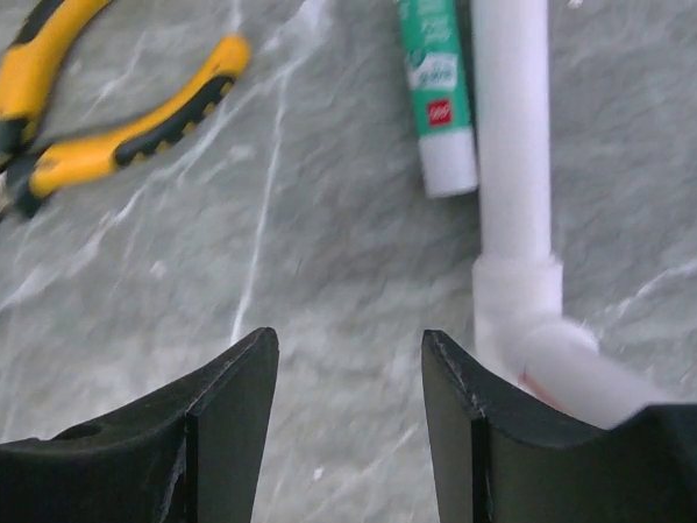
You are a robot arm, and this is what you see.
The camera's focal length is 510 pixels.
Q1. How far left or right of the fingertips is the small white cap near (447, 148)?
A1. Right by 3.4 centimetres.

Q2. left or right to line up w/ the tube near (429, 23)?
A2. Right.

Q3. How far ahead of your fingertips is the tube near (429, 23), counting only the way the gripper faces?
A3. 9.5 centimetres.

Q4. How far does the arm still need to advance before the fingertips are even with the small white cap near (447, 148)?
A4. 7.1 centimetres.

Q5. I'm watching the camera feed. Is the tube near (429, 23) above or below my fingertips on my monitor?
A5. Above.

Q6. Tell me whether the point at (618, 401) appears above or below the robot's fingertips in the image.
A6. Below.

